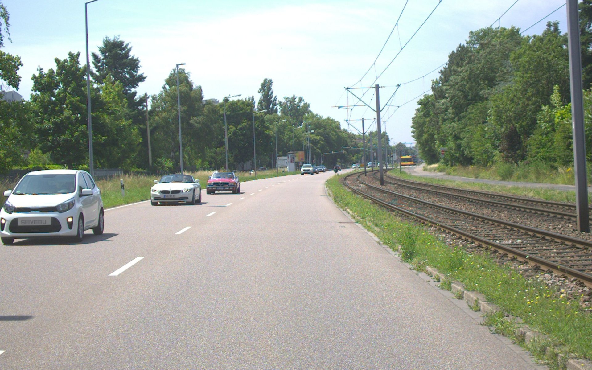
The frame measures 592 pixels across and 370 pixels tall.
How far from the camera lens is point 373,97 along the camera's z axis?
78092mm

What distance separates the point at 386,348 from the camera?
28.4 feet

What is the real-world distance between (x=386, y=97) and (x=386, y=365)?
232 feet

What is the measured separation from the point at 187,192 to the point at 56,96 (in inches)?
1327

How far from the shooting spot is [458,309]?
1089 centimetres

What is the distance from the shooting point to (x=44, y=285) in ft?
43.2

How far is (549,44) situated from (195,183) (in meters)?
44.4

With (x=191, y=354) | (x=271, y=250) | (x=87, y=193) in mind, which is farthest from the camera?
(x=87, y=193)

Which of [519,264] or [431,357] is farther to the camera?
[519,264]

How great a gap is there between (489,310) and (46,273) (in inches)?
257

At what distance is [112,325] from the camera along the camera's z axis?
32.3ft

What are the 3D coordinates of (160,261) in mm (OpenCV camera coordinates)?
(-2074, 1226, 16382)

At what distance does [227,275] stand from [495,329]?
5.46 metres

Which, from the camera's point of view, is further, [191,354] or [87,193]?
[87,193]

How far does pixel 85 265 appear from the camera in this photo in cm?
1566

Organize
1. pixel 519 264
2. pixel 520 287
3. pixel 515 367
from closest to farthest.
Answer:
pixel 515 367 < pixel 520 287 < pixel 519 264

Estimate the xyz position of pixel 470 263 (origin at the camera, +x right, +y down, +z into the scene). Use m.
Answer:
(2.40, 1.11, 14.31)

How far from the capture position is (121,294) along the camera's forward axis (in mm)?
12113

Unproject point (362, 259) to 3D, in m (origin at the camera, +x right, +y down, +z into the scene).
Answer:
(1.07, 1.22, 16.51)

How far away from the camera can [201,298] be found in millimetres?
11769

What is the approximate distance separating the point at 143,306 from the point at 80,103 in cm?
6512

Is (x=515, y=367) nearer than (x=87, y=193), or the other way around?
(x=515, y=367)

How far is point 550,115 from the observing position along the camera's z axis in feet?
238
